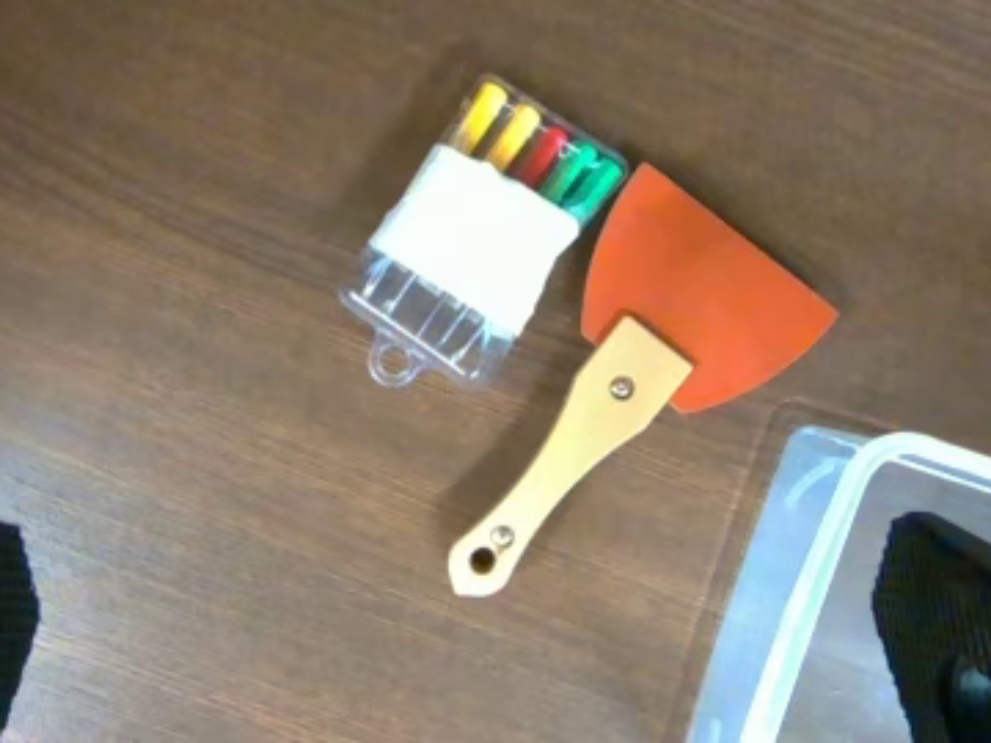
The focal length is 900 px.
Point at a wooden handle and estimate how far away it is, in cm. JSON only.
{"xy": [634, 372], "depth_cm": 35.6}
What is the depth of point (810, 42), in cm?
37.4
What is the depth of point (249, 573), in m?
0.377
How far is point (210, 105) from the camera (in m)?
0.389
